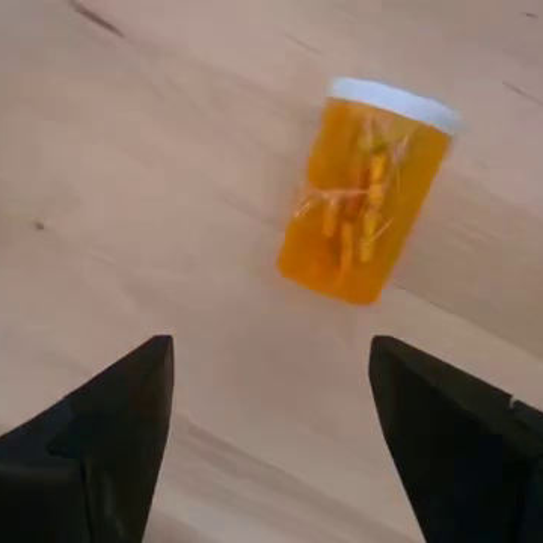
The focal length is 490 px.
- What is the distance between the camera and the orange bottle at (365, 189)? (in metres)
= 0.155
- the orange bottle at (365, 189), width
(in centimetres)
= 3.9
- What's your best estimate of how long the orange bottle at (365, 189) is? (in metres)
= 0.070
